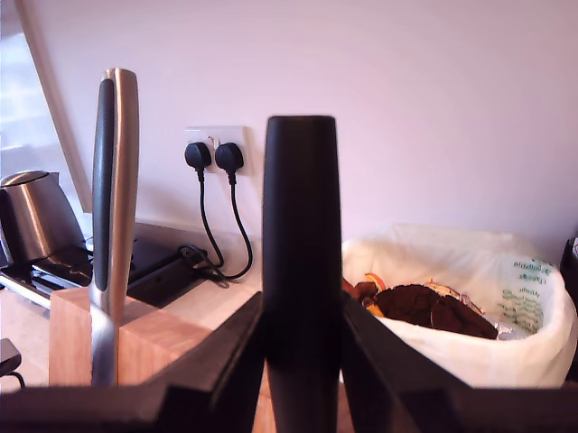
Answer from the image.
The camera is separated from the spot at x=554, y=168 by 0.445 metres.
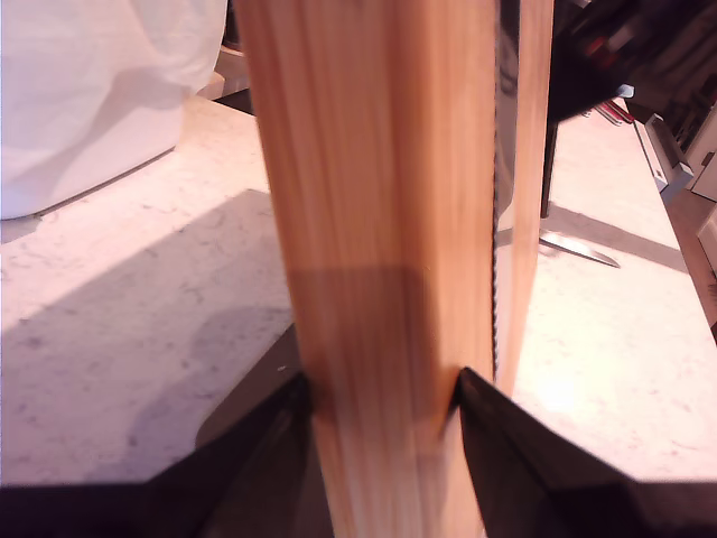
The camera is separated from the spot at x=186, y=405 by 0.224 metres.
